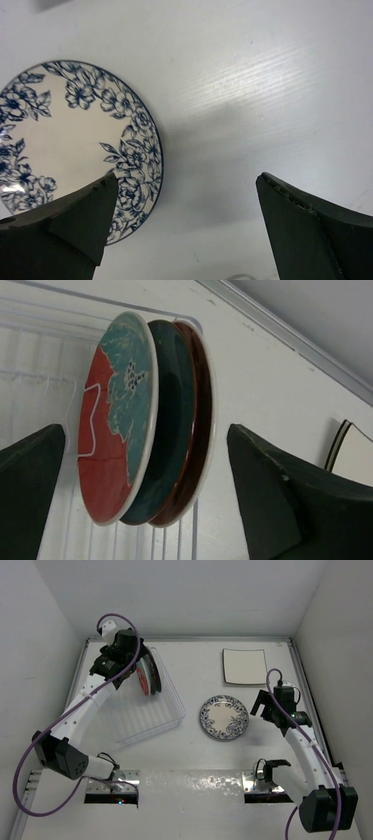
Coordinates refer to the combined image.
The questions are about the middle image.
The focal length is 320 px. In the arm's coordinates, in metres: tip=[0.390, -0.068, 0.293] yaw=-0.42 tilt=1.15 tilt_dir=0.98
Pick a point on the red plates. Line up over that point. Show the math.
Red plates: pixel (107, 457)
Going straight down, the gripper lands at: (81, 456)
Error right in the image: about 0.015 m
Error up in the image: about -0.005 m
Image right, in the arm's axes = (cos(yaw), sin(yaw)) = (cos(-0.42), sin(-0.42)) = (0.913, -0.408)
Image up, in the arm's axes = (-sin(yaw), cos(yaw)) = (0.408, 0.913)
Move = error right * image right + error up * image up = 0.015 * (0.913, -0.408) + (-0.005) * (0.408, 0.913) = (0.012, -0.011) m
New position = tip + move = (0.390, -0.068) + (0.012, -0.011) = (0.402, -0.079) m
Length of the move = sqrt(0.012^2 + (-0.011)^2) = 0.016 m
Lined up already (within 0.02 m)? 0.016 < 0.02, so yes
